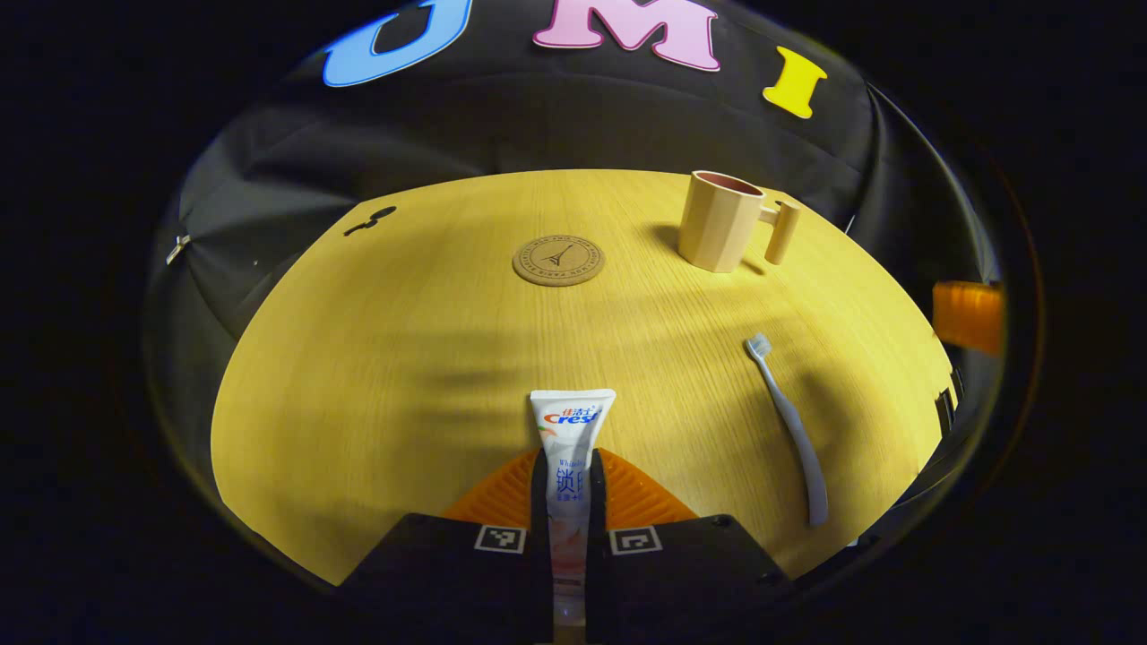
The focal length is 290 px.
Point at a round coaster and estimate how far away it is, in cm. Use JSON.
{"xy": [559, 261], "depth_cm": 28.0}
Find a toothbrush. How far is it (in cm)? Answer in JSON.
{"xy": [758, 346], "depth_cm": 20.0}
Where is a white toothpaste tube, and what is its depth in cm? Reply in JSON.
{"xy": [571, 413], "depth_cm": 14.8}
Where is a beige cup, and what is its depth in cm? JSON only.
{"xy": [727, 207], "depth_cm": 22.0}
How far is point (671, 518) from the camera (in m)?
0.076
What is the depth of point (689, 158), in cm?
47.5
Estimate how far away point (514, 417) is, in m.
0.170
